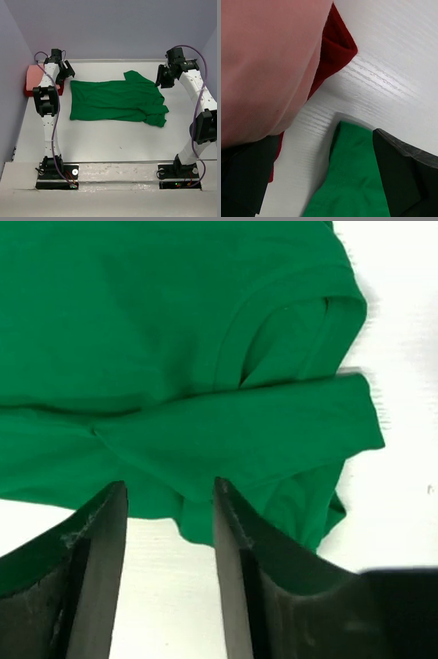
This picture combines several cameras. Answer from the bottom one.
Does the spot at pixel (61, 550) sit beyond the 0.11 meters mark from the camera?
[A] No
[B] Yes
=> A
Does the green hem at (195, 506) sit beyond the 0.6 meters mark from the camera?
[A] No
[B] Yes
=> A
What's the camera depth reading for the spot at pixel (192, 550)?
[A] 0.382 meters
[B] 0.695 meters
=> A
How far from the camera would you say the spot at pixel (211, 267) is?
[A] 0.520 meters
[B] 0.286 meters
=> B
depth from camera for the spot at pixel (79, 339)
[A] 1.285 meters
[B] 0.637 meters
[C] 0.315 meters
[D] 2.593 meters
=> C
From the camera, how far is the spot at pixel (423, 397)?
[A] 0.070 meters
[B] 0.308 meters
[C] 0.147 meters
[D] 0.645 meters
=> B
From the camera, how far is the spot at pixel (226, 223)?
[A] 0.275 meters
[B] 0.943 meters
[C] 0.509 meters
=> A
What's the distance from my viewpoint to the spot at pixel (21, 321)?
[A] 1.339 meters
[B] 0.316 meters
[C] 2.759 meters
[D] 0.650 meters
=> B
